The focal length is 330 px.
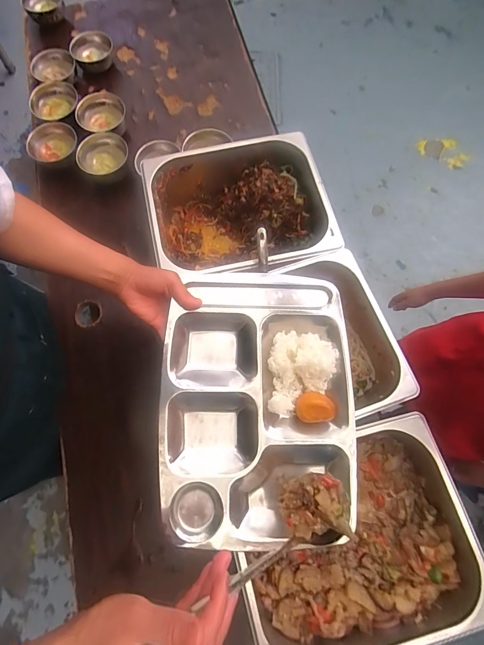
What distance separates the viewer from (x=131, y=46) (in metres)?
0.879

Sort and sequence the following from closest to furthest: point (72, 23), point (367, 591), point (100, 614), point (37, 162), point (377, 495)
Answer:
point (100, 614) < point (367, 591) < point (377, 495) < point (37, 162) < point (72, 23)

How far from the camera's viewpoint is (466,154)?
1760 mm

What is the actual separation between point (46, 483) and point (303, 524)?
124.8cm

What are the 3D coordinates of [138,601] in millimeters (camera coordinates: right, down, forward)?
(-85, 218, 271)

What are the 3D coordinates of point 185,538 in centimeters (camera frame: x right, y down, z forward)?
(-7.1, 25.1, 40.5)

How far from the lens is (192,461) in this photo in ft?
1.408

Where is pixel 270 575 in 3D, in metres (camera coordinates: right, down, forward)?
(0.035, 0.352, 0.499)

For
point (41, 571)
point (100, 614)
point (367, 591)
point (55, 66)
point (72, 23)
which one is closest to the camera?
point (100, 614)

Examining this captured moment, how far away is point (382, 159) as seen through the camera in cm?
172.8

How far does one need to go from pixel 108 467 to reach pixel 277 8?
2538mm

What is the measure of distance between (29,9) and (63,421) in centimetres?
113.3

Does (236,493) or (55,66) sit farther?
(55,66)

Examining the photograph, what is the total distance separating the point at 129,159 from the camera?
0.743 m

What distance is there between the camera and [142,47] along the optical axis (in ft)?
2.883

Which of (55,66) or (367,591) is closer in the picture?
(367,591)

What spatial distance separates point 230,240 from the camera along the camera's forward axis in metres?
0.743

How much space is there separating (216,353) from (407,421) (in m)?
0.311

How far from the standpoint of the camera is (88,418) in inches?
24.58

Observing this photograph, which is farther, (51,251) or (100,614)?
(51,251)

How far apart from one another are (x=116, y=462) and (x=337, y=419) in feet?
1.372

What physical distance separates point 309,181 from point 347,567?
64.6 cm

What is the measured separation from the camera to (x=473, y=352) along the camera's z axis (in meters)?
0.623
